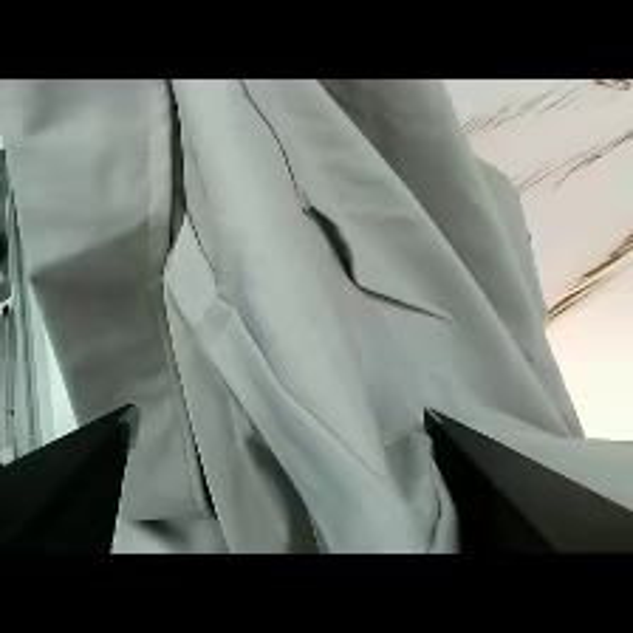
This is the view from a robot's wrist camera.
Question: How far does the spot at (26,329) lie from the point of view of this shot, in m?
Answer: 0.549

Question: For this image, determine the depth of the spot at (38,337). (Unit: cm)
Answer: 53.7

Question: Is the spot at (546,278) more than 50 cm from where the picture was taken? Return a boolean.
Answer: false

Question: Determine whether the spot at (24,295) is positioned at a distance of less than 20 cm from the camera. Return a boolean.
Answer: false

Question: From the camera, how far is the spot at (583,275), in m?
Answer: 0.341

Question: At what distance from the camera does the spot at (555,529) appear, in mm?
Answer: 93

